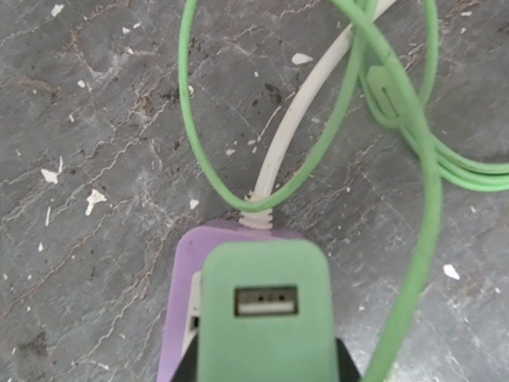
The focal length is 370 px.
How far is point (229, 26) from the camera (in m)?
0.172
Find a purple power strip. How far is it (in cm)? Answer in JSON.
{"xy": [191, 258], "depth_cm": 13.0}
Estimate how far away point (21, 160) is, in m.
0.172
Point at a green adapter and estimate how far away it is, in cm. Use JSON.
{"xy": [267, 356], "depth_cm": 6.6}
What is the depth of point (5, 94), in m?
0.177
